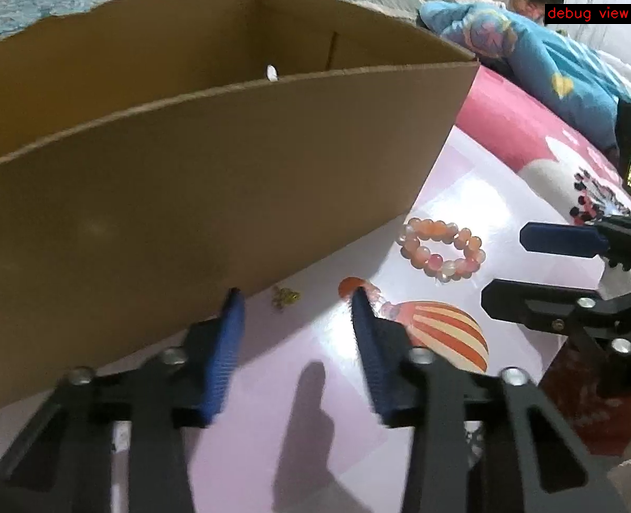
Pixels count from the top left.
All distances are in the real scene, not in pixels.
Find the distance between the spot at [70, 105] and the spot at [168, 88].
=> around 9.2 centimeters
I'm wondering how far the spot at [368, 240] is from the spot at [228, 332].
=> around 12.2 centimeters
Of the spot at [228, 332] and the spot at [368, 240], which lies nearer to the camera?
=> the spot at [228, 332]
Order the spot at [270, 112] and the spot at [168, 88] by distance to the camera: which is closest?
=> the spot at [270, 112]
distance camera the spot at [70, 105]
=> around 18.4 centimeters
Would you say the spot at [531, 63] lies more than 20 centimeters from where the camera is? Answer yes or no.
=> yes
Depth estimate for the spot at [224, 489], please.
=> around 10.2 centimeters
